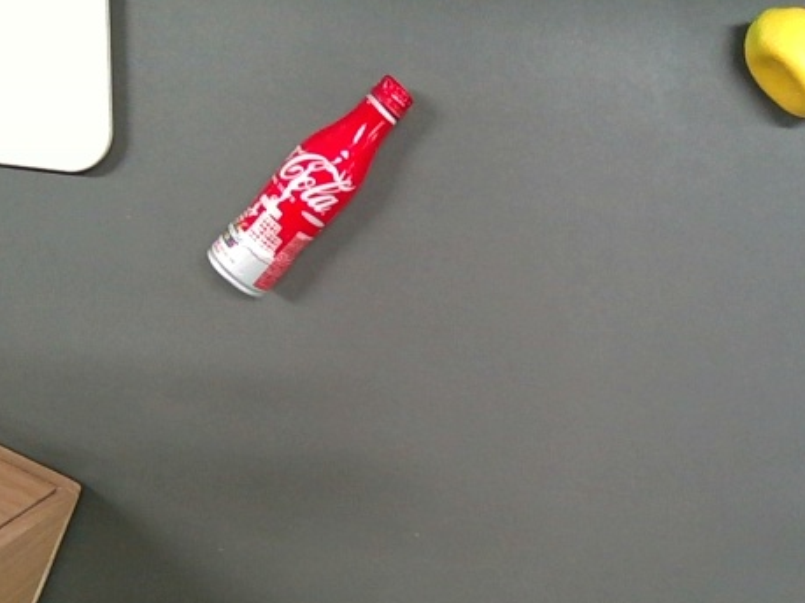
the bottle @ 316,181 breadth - 50 millimeters
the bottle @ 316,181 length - 182 millimeters
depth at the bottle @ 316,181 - 460 millimeters
